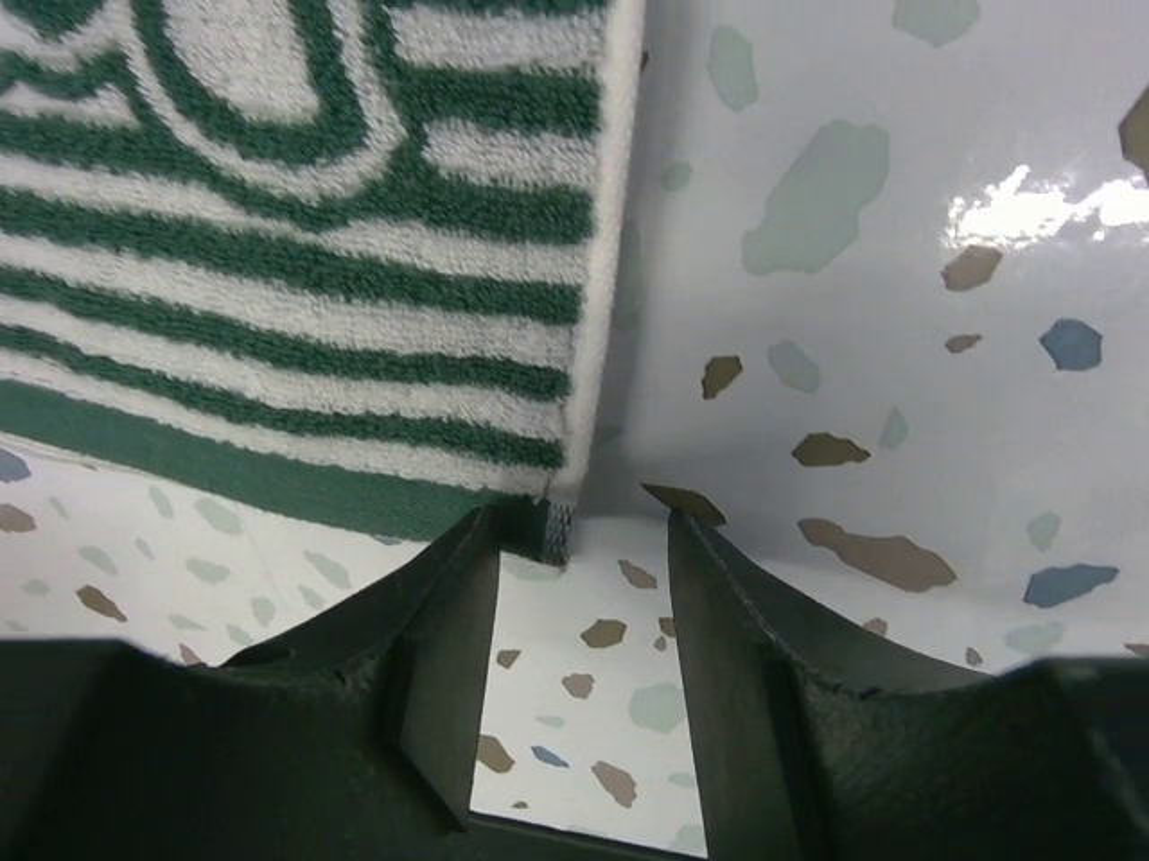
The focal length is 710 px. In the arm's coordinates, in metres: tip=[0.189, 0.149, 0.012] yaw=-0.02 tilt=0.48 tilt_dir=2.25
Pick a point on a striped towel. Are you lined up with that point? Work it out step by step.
Striped towel: at (309, 232)
Spot straight below the gripper: (594, 505)
Gap right in the image ≈ -0.049 m
Gap up in the image ≈ 0.059 m
Image right, in the arm's axes = (cos(yaw), sin(yaw)) = (cos(-0.02), sin(-0.02)) = (1.000, -0.020)
Image up, in the arm's axes = (-sin(yaw), cos(yaw)) = (0.020, 1.000)
Move = gap right × image right + gap up × image up = -0.049 × (1.000, -0.020) + 0.059 × (0.020, 1.000) = (-0.048, 0.060) m
Target = tip + move = (0.189, 0.149) + (-0.048, 0.060) = (0.141, 0.209) m
Length of the move = √((-0.048)² + 0.060²) = 0.077 m
Lined up (within 0.02 m)? 0.077 ≥ 0.02, so no
